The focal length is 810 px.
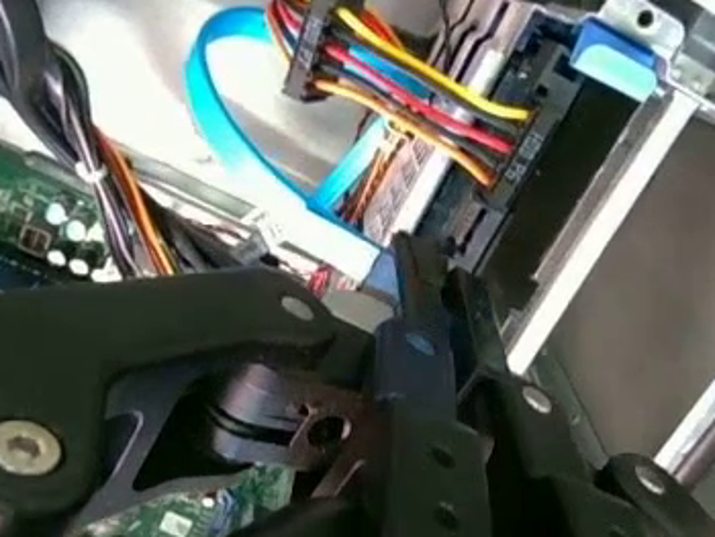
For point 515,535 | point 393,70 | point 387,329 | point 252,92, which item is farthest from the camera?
point 252,92

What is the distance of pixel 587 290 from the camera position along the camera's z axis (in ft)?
1.057

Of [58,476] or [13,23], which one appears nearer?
[58,476]

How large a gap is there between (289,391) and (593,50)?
0.094 metres

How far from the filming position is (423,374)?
114 mm

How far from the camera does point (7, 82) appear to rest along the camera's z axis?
0.230 metres

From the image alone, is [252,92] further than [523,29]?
Yes

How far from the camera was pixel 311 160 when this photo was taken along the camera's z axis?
0.330 meters

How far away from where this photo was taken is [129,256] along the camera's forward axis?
27.9 cm

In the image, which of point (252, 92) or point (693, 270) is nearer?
point (693, 270)

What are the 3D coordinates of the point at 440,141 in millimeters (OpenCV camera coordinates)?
(17, -25, 167)

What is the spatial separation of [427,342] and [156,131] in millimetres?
231

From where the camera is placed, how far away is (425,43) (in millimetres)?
287

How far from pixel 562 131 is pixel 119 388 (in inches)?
4.73

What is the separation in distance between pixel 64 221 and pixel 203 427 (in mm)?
235

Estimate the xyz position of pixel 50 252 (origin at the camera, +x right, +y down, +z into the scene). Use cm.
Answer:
(-12.0, -0.6, 31.8)

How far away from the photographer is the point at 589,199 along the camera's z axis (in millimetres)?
179

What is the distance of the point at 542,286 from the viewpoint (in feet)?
0.606

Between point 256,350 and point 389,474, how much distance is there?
0.027m

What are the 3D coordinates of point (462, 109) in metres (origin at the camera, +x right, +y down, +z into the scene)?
(0.021, -0.032, 0.165)

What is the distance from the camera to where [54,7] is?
31.2 cm

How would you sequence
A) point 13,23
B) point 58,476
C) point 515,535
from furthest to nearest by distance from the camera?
1. point 13,23
2. point 515,535
3. point 58,476

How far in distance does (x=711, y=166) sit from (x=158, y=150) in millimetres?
206
